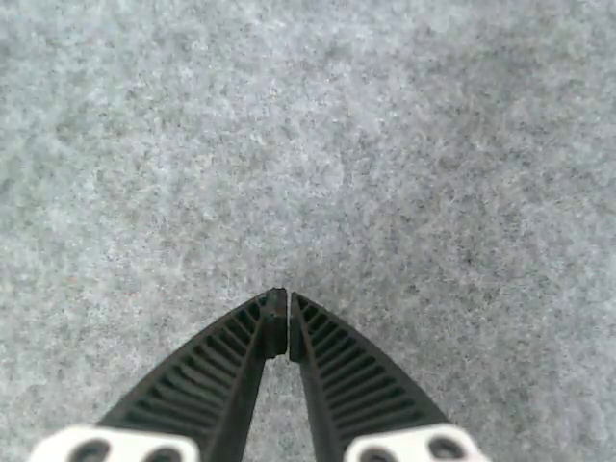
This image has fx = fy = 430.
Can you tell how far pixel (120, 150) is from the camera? Close to 5.7 in.
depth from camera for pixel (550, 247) 5.5 in.
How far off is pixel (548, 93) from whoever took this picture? It's about 5.7 in away.
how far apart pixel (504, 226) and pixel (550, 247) I'd say 0.6 in.
